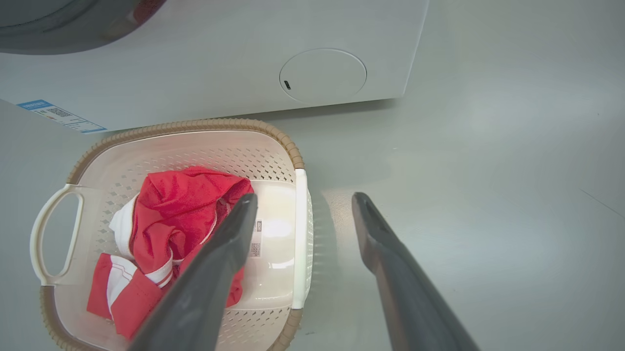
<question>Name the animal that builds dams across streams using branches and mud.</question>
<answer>The beaver</answer>
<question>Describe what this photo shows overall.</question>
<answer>A pale plastic basket with red and white fabric inside sits on a smooth grey-green floor, beside what looks like a white washing machine. Two dark gripper fingers reach in from the bottom edge, one of them over the basket. The right side of the floor is empty.</answer>
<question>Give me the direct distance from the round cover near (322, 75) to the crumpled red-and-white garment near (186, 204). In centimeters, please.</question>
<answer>about 24.3 centimetres</answer>
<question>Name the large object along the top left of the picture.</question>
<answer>It looks like the front of a white washing machine.</answer>
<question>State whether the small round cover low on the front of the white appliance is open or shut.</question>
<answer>The small round cover is shut.</answer>
